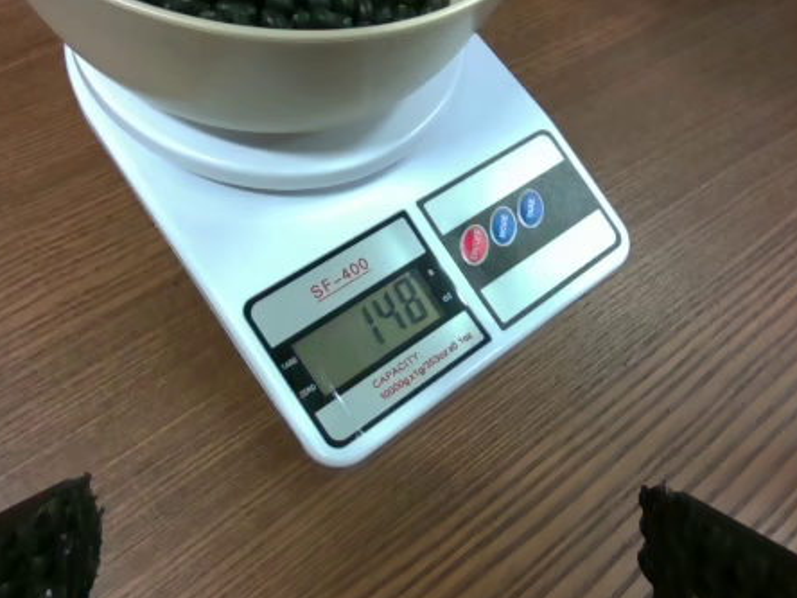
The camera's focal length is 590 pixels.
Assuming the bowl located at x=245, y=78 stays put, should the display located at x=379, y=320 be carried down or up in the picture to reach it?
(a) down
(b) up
b
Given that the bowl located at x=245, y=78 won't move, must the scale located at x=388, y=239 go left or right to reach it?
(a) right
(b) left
b
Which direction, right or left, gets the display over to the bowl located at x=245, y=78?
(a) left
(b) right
a
